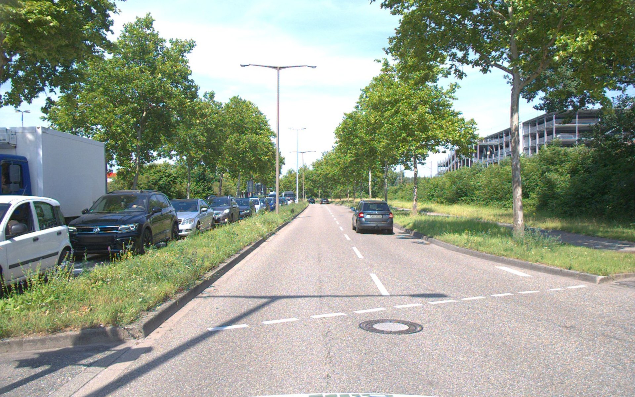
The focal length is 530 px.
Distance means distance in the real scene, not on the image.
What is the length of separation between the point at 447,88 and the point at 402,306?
96.4 feet

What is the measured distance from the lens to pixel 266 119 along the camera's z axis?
254 ft

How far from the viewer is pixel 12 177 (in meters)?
13.8

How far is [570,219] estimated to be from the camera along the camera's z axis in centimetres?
2784

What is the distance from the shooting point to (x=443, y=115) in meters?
34.8

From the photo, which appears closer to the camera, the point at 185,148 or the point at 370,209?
the point at 370,209

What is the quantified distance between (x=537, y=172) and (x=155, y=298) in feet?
141

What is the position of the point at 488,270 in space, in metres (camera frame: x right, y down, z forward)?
(3.54, 1.53, 11.38)

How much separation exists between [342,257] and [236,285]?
4828mm

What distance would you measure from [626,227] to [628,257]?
486 inches

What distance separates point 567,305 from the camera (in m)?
7.66

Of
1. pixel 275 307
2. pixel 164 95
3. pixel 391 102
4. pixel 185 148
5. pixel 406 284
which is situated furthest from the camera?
pixel 185 148

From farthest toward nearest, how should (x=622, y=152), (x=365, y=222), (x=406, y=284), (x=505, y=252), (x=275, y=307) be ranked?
(x=622, y=152) → (x=365, y=222) → (x=505, y=252) → (x=406, y=284) → (x=275, y=307)

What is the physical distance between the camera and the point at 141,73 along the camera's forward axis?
109ft

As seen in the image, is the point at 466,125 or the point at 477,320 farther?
the point at 466,125

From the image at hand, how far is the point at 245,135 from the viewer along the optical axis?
6247 centimetres

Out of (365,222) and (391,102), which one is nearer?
(365,222)

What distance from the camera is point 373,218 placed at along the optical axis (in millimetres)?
22902

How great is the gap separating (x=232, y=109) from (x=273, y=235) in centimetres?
4601

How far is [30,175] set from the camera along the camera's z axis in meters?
13.8

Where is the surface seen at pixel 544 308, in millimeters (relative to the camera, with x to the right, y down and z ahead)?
(3091, 1507, 7432)

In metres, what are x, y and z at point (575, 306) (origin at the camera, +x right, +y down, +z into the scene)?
(3.65, 1.52, 7.69)

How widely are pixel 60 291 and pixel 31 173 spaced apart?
874 cm
